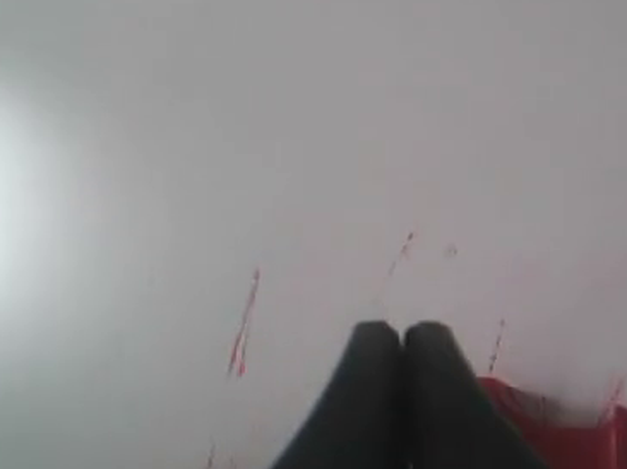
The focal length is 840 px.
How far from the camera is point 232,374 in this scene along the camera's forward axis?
297 millimetres

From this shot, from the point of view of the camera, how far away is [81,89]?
395mm

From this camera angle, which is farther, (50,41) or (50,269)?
(50,41)

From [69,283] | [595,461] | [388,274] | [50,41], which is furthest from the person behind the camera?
[50,41]

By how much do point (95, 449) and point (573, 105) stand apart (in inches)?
8.12

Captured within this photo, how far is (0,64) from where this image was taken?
0.436 m

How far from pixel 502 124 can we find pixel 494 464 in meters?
0.203

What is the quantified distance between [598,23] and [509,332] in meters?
0.105

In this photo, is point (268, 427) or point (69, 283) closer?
point (268, 427)

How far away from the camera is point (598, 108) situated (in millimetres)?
255

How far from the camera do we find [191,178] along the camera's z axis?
1.113 feet

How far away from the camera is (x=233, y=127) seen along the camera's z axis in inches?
13.23

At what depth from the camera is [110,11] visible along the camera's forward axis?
40.4 centimetres

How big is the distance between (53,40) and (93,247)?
12.5cm

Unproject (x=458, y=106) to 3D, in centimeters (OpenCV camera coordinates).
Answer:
(4.9, -4.3, 28.3)

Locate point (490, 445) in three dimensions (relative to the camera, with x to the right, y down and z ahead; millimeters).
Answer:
(18, 21, 85)

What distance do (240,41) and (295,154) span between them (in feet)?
0.217

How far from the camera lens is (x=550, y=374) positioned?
23.8cm

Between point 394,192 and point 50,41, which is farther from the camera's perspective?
point 50,41

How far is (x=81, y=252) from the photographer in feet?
1.173

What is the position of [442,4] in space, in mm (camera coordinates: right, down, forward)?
(47, -84, 301)

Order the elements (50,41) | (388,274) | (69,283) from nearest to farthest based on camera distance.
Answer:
(388,274), (69,283), (50,41)

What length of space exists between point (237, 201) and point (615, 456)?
6.59 inches
